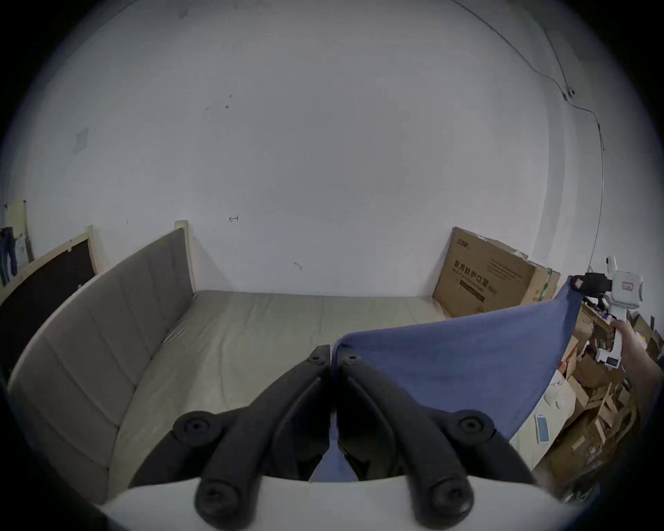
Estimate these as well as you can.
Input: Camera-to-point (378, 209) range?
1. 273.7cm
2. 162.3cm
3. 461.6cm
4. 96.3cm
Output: 4. 96.3cm
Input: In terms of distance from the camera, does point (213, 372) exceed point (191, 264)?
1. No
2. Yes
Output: 1. No
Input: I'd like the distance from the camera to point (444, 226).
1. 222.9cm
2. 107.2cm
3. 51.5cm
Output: 2. 107.2cm
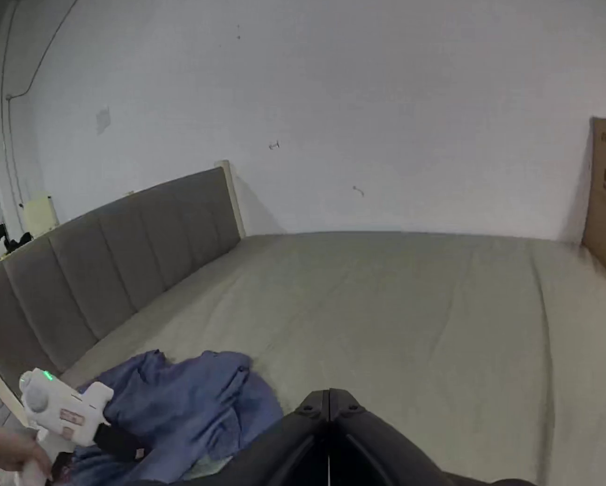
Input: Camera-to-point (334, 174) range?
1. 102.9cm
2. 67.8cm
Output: 1. 102.9cm
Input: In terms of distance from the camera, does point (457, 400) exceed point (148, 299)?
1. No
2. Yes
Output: 1. No
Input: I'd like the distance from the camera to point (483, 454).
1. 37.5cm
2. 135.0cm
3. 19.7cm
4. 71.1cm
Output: 3. 19.7cm
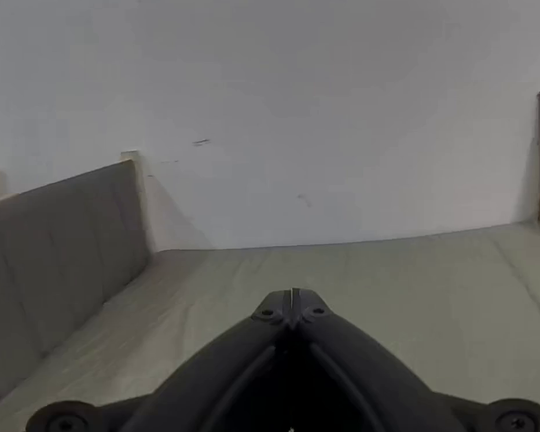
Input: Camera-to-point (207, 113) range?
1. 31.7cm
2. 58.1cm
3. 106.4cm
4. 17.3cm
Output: 3. 106.4cm
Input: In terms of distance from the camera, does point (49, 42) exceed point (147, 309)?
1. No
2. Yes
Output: 2. Yes
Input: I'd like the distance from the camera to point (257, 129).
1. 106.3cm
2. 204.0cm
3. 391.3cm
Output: 1. 106.3cm
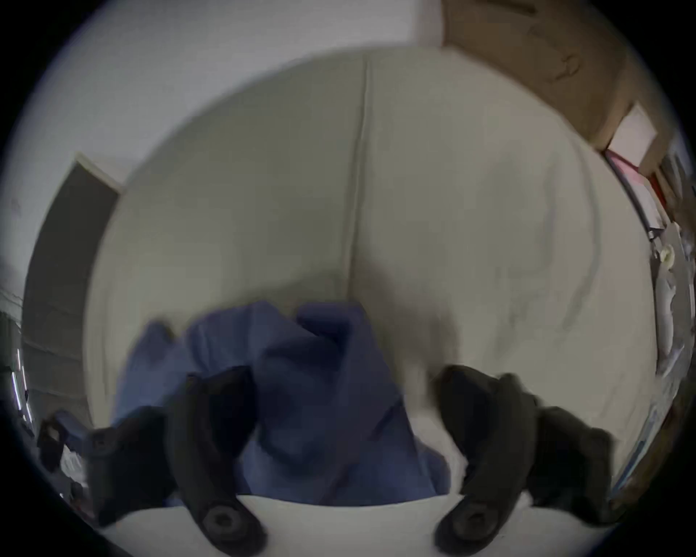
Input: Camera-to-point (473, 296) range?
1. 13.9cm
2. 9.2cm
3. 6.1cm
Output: 2. 9.2cm
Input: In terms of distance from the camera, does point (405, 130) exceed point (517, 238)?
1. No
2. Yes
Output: 2. Yes
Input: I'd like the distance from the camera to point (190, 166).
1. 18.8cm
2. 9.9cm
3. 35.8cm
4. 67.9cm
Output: 1. 18.8cm
